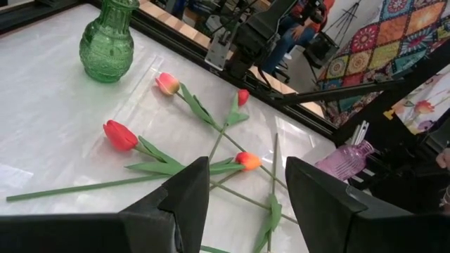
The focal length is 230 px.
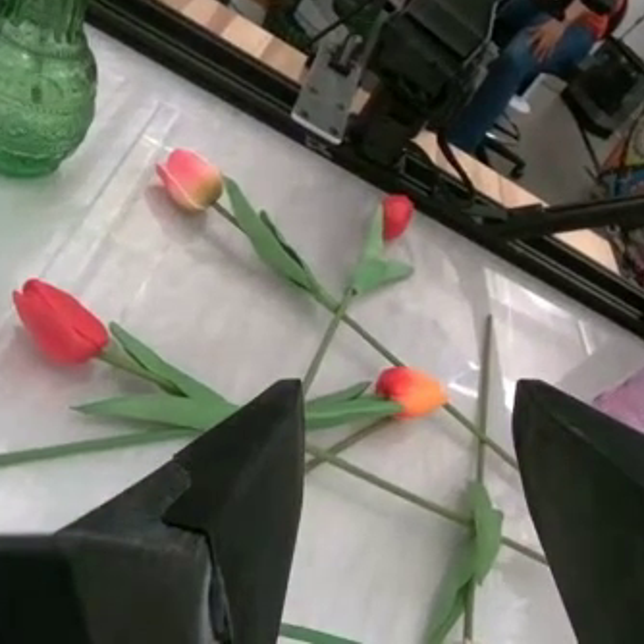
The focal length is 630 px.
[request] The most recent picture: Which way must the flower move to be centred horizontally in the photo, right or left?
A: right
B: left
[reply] A
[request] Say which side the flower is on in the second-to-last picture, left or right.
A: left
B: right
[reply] A
